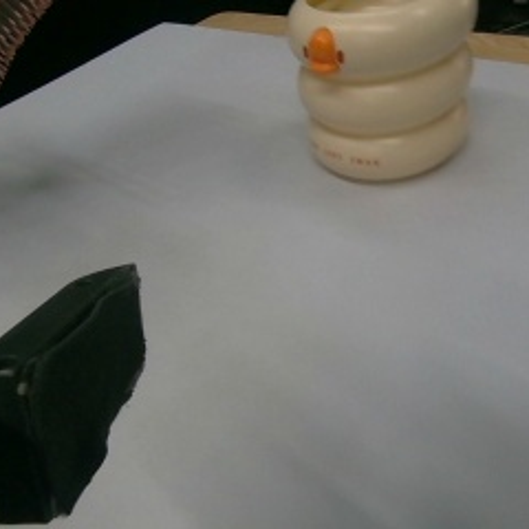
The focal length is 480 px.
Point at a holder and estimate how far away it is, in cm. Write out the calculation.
Pixel: (384, 93)
Edges: (298, 91), (466, 91)
Apparent span = 466 - 298 = 168 px
Physical span ~ 9.4 cm
Depth = focal length * physical span / apparent span = 480 * 9.4 / 168 = 26.9 cm
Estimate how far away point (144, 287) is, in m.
0.27
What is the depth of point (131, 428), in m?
0.21
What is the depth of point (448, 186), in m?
0.28
